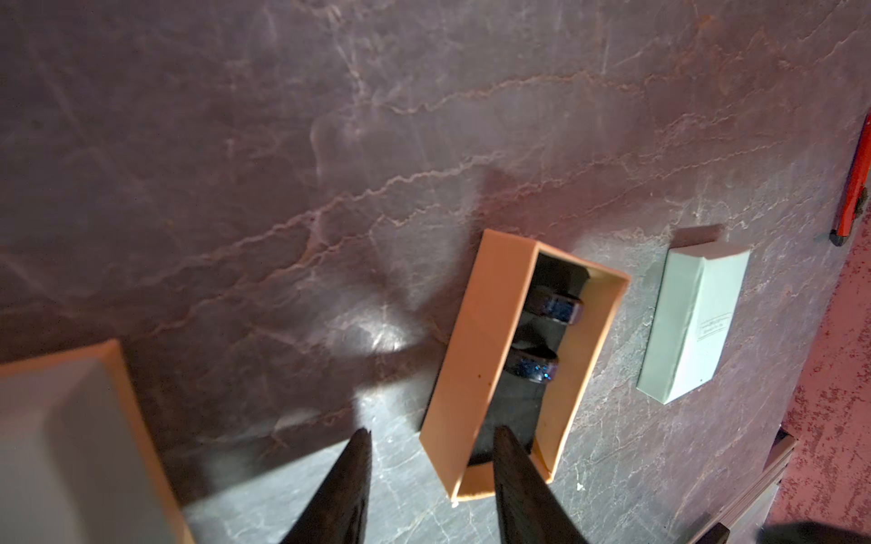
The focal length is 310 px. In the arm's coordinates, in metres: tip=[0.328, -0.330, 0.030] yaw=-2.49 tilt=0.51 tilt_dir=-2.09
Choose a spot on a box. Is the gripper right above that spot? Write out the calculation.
Box: pixel (703, 276)
Going straight down, the gripper lands at: (411, 408)
Error right in the picture ≈ 0.149 m
Error up in the picture ≈ 0.030 m
Picture right, in the arm's axes = (cos(yaw), sin(yaw)) = (cos(-2.49), sin(-2.49)) = (-0.795, -0.606)
Picture up, in the arm's axes = (-sin(yaw), cos(yaw)) = (0.606, -0.795)
Move = error right * picture right + error up * picture up = 0.149 * (-0.795, -0.606) + 0.030 * (0.606, -0.795) = (-0.100, -0.114) m
Target = tip + move = (0.328, -0.330) + (-0.100, -0.114) = (0.228, -0.444) m
Length of the move = sqrt((-0.100)^2 + (-0.114)^2) = 0.152 m
Lined up (within 0.02 m)? 0.152 >= 0.02, so no
